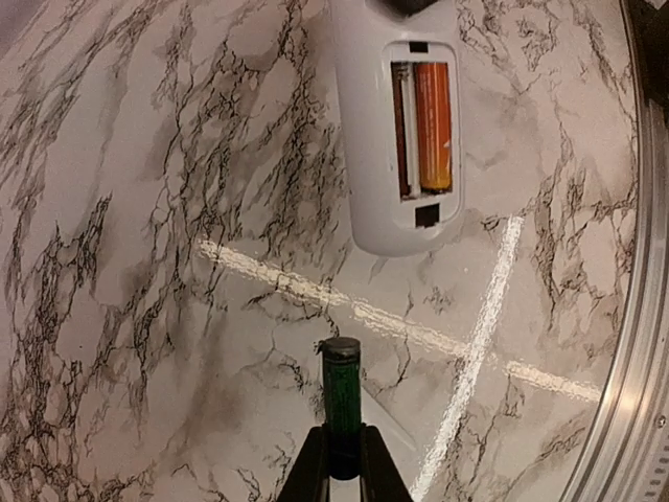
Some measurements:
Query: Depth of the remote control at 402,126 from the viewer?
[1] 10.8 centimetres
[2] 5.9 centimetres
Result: [1]
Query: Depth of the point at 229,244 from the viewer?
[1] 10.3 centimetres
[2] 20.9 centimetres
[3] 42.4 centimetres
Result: [2]
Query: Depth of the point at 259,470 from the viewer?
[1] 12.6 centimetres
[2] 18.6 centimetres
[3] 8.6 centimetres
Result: [2]
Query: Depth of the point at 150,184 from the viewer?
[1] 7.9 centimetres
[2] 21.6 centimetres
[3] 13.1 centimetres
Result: [2]
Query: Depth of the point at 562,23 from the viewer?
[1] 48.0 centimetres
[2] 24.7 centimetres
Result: [2]
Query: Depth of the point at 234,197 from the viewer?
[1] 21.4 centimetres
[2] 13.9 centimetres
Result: [1]
